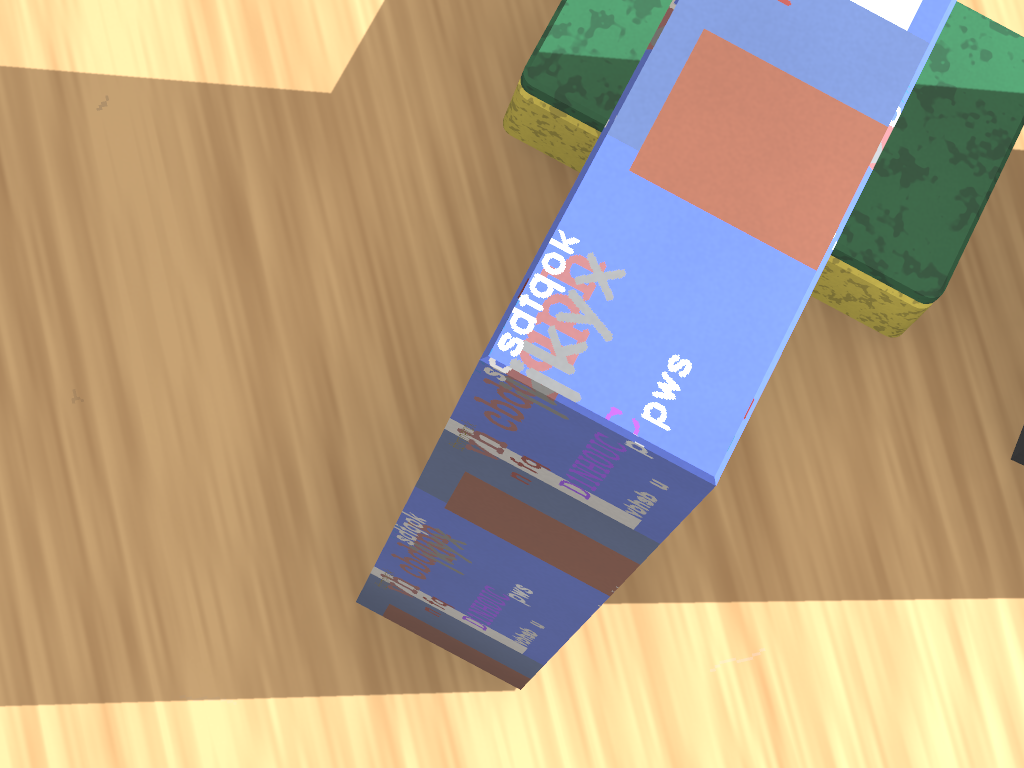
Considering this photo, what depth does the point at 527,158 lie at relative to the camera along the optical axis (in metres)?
0.563

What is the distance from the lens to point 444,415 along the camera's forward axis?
545 millimetres

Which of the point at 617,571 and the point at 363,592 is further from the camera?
the point at 363,592

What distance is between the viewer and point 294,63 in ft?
1.840

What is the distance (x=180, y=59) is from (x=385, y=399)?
8.2 centimetres

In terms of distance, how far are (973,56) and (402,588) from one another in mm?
161

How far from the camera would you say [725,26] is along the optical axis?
38.9 centimetres

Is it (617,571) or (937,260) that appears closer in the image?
(617,571)

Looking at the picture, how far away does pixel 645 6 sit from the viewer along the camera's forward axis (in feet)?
1.782

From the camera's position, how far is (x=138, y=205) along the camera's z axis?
54.7 cm

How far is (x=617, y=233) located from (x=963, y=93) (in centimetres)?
19.1

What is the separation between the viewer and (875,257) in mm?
536

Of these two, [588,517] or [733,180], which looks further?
[588,517]

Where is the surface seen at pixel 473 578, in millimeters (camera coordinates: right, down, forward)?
(-7, 34, 474)

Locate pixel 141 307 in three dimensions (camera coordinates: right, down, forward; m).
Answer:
(-0.073, -0.015, 0.542)

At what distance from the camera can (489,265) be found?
1.822 feet

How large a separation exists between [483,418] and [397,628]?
0.147 m
